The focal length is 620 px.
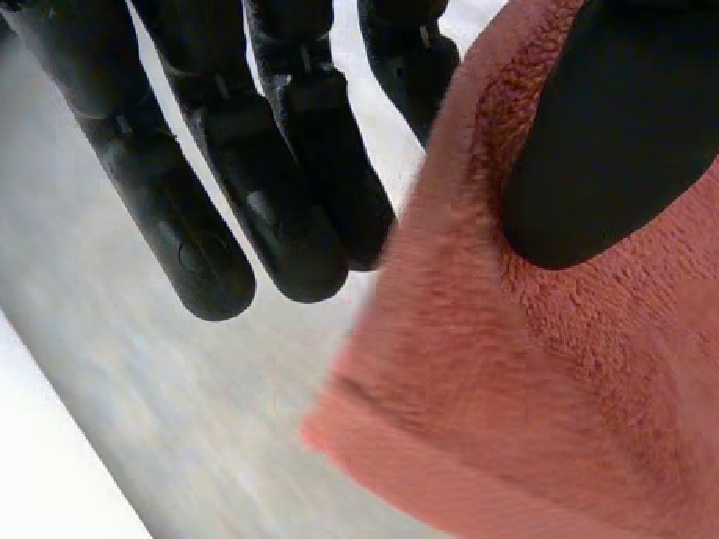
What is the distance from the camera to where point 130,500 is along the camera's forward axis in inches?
26.07

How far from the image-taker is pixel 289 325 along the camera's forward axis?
0.678 meters

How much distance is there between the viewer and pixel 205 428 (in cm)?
66.5

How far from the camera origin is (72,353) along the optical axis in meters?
0.797

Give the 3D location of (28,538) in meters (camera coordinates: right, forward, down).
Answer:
(-0.275, 0.501, 0.223)

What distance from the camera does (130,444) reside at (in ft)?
2.280

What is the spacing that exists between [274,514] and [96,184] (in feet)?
1.904

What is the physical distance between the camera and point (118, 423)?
715 mm

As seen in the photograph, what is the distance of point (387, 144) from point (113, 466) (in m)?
0.478

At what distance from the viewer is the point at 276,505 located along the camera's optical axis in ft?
1.943

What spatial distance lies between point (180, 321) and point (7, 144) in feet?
1.856

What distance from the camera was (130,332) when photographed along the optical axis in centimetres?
77.0

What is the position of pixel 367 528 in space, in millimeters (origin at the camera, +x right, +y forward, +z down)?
(7, 546, 237)

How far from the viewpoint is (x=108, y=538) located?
0.570 m

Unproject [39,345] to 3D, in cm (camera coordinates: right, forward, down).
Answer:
(-42.6, 82.4, 10.2)

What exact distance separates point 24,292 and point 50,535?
465mm

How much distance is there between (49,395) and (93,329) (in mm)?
101
